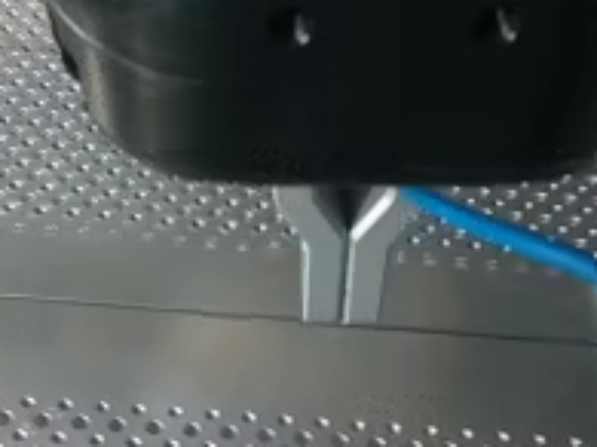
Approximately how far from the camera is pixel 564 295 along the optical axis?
58.6 cm

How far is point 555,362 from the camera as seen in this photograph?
55.1cm

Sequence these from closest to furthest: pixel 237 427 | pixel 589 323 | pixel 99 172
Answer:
1. pixel 237 427
2. pixel 589 323
3. pixel 99 172

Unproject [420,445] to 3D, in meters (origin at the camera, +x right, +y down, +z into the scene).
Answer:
(0.067, 0.121, 0.504)

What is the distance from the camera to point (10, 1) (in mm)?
726

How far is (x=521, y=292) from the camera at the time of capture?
0.585m

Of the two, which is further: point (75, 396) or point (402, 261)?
point (402, 261)

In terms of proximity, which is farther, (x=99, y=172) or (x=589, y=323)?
(x=99, y=172)

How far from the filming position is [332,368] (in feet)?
1.742

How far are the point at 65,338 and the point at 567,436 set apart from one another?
0.941 ft

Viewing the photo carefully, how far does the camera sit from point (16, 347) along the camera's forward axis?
517mm

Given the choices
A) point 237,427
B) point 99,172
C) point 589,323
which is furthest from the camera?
point 99,172

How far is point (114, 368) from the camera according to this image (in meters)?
0.515

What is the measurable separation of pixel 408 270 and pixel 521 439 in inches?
5.01

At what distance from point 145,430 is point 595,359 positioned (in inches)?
10.52

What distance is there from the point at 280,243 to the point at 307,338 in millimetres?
74

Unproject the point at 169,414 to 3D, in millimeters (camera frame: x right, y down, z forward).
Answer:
(-70, 104, 499)

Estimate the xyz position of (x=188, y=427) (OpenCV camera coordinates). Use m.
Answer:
(-0.060, 0.110, 0.498)

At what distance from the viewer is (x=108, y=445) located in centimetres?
48.3

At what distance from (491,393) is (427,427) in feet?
0.151

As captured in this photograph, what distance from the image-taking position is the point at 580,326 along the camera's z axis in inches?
22.49

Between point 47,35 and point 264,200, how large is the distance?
0.228 m
